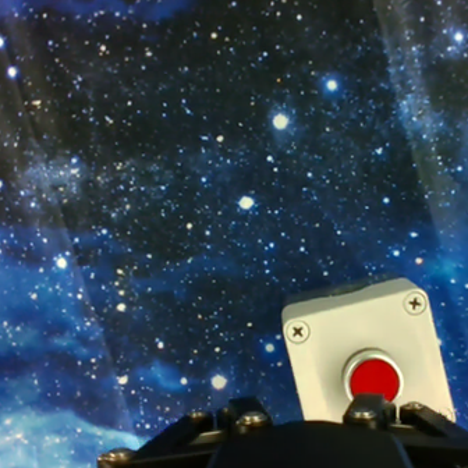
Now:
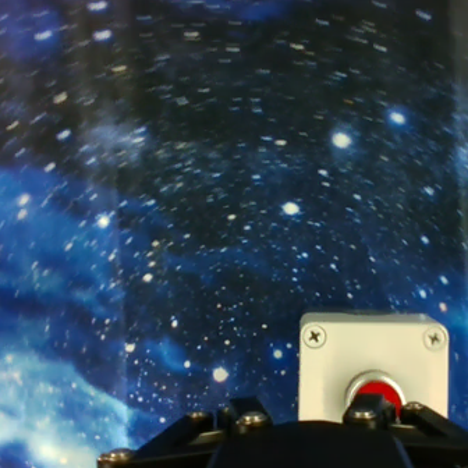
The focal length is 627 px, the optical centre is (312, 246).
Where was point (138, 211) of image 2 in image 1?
[93, 243]
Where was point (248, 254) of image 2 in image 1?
[215, 258]
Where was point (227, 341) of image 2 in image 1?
[217, 349]
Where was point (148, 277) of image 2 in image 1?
[121, 307]
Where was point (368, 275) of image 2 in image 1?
[338, 249]
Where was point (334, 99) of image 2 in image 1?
[263, 81]
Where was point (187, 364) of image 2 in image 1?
[183, 381]
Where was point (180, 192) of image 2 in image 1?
[131, 214]
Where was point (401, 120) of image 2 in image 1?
[335, 86]
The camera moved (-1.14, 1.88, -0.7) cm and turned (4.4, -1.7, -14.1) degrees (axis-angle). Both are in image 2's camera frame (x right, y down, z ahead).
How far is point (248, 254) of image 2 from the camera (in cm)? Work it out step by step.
Same point in image 1: (215, 258)
Lens distortion: small
Corrected for the turn = (215, 258) rotated by (-4.4, 1.7, 14.1) degrees = (228, 284)
Shift in y = 284 - 254 = 30 px
Pixels from centre = 284 - 246 = 38 px
Depth = (focal length * move down - pixels from centre * move ahead) / shift = (627 * 1.88 - 38 * (-0.7)) / 30 = (1178.76 - (-26.6)) / 30 = 1205.36 / 30 = 40.2 cm
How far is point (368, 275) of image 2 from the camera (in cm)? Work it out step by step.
Same point in image 1: (338, 249)
Lens distortion: small
Corrected for the turn = (338, 249) rotated by (-4.4, 1.7, 14.1) degrees = (349, 305)
Shift in y = 305 - 275 = 30 px
Pixels from centre = 305 - 246 = 59 px
Depth = (focal length * move down - pixels from centre * move ahead) / shift = (627 * 1.88 - 59 * (-0.7)) / 30 = (1178.76 - (-41.3)) / 30 = 1220.06 / 30 = 40.7 cm
